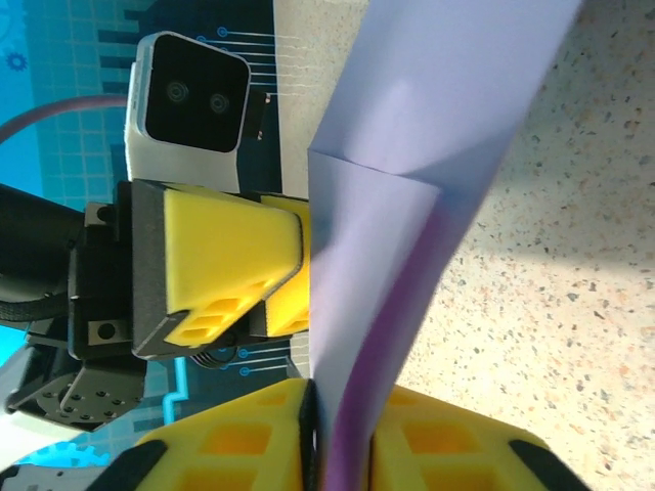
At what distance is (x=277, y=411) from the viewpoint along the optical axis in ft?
0.237

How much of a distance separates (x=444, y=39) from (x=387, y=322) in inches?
2.18

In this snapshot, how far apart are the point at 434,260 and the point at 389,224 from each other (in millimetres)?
12

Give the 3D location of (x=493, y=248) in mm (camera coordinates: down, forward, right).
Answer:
(-1, 194, 80)

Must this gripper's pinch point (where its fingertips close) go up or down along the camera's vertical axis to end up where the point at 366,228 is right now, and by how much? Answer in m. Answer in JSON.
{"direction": "up", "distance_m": 0.039}

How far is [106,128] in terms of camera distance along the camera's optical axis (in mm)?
694

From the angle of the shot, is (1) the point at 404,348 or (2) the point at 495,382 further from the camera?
(2) the point at 495,382

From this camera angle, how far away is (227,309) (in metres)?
0.117

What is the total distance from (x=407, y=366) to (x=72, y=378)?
0.718 feet

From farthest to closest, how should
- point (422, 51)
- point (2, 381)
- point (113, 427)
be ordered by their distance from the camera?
point (113, 427) → point (2, 381) → point (422, 51)

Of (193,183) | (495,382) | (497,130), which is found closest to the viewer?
(497,130)

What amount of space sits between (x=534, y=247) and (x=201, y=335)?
5.43 inches

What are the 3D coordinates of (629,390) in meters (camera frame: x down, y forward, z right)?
(0.047, 0.133, 0.101)

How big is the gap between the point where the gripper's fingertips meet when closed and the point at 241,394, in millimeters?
755

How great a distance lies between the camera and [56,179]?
68.1 cm

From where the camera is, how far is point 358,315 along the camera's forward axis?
7.9 cm

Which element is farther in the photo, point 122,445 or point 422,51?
point 122,445

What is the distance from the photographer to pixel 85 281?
14.4 centimetres

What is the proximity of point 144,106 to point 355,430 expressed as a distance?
0.144 m

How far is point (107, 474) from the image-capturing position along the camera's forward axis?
2.17 inches

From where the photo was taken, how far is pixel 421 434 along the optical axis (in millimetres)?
69

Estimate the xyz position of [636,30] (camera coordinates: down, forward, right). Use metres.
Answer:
(-0.069, 0.124, 0.096)

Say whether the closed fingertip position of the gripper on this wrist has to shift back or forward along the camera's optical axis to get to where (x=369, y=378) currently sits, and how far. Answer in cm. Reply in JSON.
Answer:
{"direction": "back", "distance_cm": 1.9}

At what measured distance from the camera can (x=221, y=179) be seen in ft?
0.595

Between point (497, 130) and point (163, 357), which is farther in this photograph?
point (163, 357)

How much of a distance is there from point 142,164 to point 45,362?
18.5cm

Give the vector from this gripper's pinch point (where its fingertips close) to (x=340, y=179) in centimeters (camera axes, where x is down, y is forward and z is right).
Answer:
(-5.2, 0.9, 0.1)
